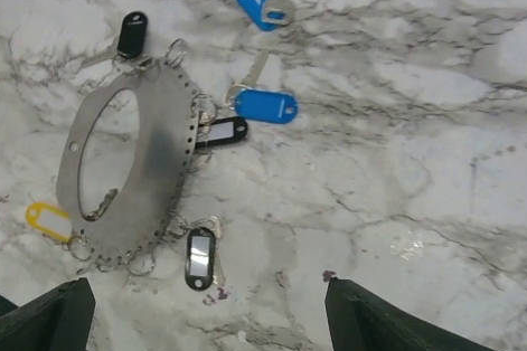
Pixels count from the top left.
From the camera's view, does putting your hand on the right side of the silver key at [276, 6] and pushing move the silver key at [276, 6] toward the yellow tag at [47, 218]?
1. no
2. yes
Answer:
2.
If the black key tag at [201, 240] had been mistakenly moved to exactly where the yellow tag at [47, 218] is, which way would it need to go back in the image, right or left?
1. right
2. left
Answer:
1.
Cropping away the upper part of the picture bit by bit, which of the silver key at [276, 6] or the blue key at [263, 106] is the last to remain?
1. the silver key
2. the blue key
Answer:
2.
